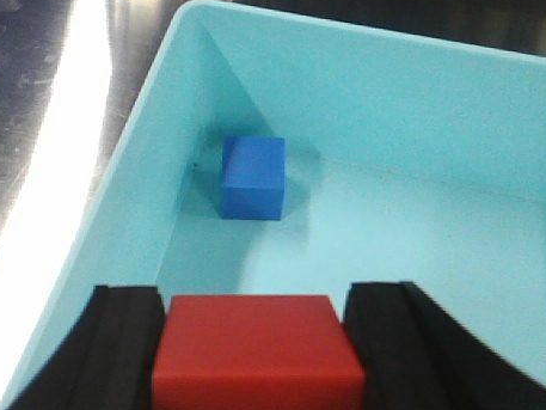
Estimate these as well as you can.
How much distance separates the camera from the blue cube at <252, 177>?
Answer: 320 millimeters.
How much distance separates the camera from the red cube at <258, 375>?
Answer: 94 millimeters.
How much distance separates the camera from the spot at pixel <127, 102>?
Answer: 386 millimeters.
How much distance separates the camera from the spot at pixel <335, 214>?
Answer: 351 millimeters.
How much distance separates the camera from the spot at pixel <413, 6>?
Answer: 452 millimeters.
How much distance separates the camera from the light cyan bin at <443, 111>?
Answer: 323 millimeters.
